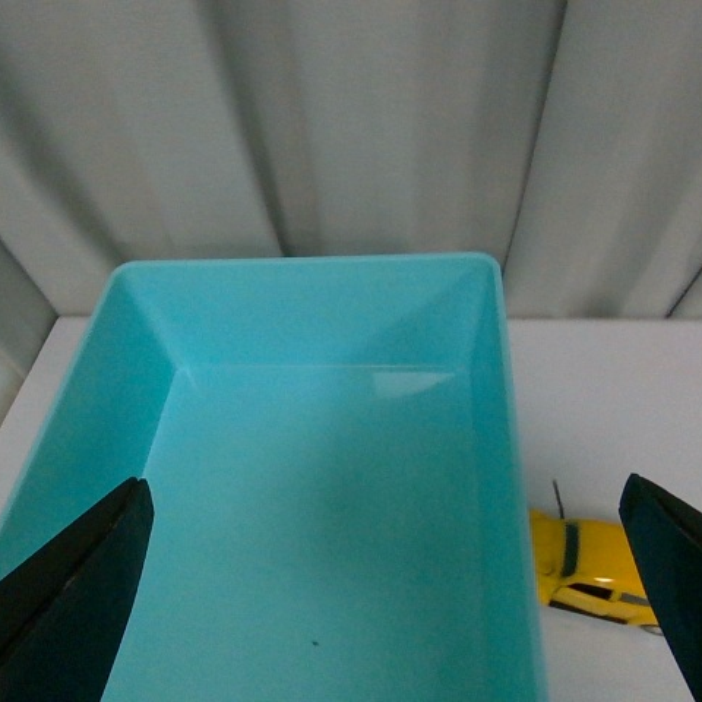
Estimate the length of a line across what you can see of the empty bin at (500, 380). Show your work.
Real size ≈ 23.9 cm
Edge pixels: (22, 478), (521, 478)
Size in the image = 521 − 22 = 499 px
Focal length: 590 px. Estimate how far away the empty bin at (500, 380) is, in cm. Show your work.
Depth = focal length × real size ÷ size in the image = 590 × 23.9 ÷ 499 = 28.3 cm
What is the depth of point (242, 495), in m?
0.374
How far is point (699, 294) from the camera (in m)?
0.397
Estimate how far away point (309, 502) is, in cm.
36.6
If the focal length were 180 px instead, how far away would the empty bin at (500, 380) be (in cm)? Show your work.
Depth = focal length × real size ÷ size in the image = 180 × 23.9 ÷ 499 = 8.6 cm
